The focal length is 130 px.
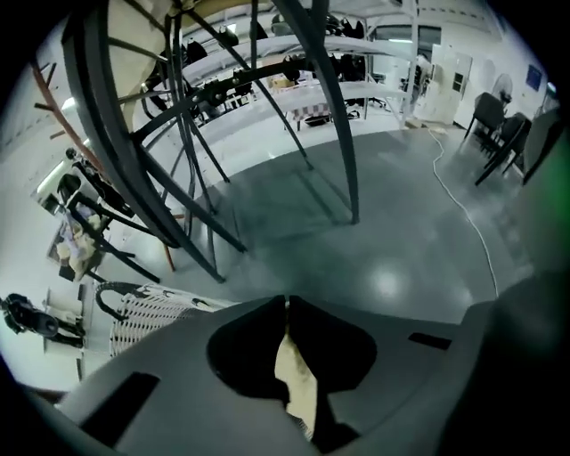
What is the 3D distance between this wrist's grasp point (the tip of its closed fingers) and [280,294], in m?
0.420

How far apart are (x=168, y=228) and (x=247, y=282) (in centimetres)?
39.8

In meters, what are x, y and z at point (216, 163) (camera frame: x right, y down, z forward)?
(-0.301, -0.290, 0.525)

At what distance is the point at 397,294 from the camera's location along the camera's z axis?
0.384 meters

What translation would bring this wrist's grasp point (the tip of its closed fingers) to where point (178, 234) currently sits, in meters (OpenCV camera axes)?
(-0.225, -0.041, 0.123)

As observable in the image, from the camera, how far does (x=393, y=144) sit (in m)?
0.799

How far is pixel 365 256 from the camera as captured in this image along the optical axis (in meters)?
0.482

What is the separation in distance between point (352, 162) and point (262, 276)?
497 millimetres

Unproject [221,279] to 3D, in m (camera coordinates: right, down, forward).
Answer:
(-0.274, 0.217, 0.529)

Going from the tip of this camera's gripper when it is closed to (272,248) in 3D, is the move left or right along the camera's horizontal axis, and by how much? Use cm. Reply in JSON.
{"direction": "left", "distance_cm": 6.5}

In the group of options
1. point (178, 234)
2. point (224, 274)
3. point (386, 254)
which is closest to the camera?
point (178, 234)

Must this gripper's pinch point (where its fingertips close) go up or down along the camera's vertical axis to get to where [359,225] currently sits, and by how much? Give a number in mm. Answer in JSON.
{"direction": "up", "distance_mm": 67}

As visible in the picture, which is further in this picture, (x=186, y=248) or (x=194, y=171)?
(x=194, y=171)

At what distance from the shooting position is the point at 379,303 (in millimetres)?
389

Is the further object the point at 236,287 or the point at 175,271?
the point at 175,271

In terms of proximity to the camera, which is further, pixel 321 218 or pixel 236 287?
pixel 321 218

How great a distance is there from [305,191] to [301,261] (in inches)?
15.10

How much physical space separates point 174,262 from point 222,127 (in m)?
0.883

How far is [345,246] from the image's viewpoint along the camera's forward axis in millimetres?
522

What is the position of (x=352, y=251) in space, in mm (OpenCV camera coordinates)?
(270, 92, 505)

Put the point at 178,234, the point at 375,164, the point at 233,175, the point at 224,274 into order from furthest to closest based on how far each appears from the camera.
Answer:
1. the point at 233,175
2. the point at 375,164
3. the point at 224,274
4. the point at 178,234

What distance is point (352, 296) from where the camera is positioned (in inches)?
16.77

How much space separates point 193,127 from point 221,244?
1.746 feet

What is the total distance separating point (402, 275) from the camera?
1.344 ft

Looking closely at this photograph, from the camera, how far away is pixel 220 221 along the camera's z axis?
724 mm

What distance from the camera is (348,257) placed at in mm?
496

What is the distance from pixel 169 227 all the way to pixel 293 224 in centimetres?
48.6
